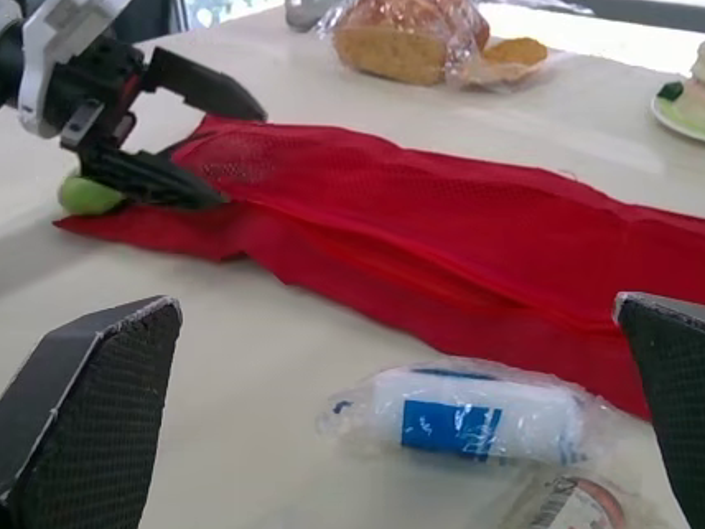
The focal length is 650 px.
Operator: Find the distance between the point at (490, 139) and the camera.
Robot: 0.515 metres.
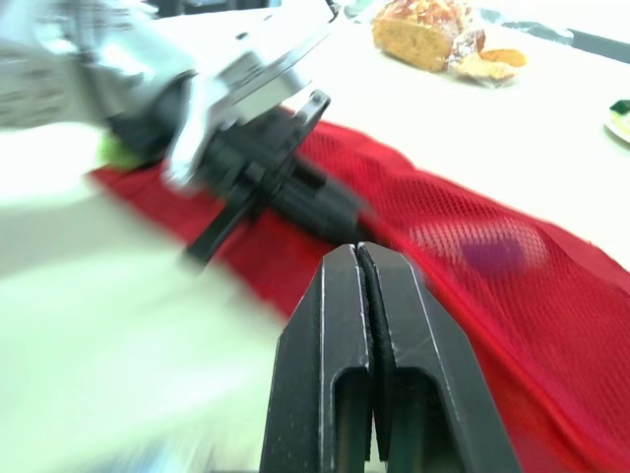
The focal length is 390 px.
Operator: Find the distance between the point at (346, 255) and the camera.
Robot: 0.082 metres.
